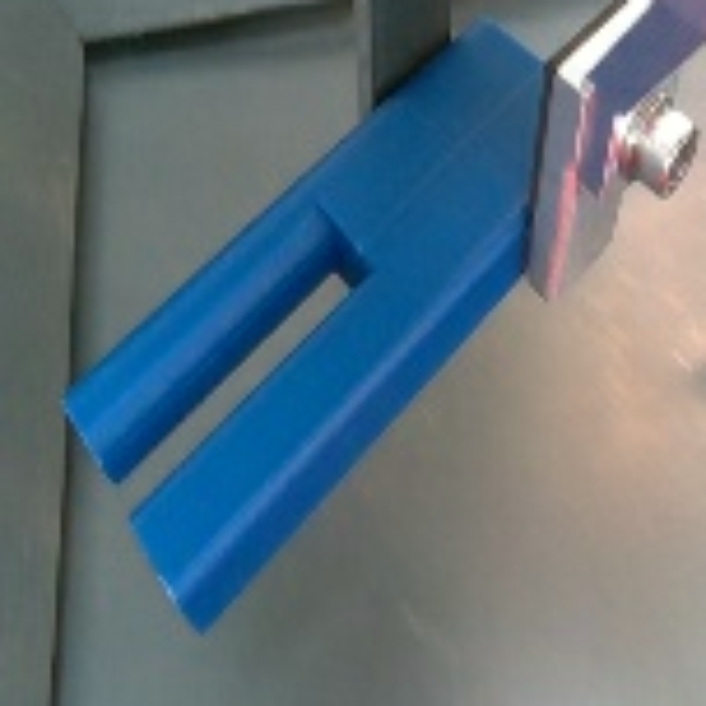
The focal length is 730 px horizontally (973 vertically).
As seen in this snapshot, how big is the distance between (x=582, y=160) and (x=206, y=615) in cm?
8.5

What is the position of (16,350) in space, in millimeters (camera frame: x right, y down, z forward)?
(-91, -1, 207)

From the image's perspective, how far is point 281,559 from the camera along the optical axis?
0.199 metres

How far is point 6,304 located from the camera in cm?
21.0

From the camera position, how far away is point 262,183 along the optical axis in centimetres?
25.0

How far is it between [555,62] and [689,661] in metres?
0.127

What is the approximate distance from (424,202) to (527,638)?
0.093 meters

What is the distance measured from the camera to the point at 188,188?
25.1 centimetres

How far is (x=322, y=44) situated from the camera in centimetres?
27.5

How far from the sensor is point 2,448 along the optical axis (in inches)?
7.68

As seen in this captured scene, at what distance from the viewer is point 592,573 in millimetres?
191

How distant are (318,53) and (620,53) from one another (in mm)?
177

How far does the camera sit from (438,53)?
16.3cm

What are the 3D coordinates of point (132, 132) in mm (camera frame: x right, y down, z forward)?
(-77, -58, 263)

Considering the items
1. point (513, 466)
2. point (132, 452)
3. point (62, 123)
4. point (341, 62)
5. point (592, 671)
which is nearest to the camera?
point (132, 452)

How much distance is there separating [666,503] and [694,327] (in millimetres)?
47

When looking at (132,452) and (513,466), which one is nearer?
(132,452)

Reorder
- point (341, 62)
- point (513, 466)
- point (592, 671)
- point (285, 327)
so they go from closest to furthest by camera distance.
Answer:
point (592, 671) < point (513, 466) < point (285, 327) < point (341, 62)

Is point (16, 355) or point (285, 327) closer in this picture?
point (16, 355)

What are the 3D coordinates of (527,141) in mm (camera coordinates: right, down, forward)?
(37, -33, 149)

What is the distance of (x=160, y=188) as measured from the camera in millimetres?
252

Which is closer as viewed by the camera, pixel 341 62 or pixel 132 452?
pixel 132 452
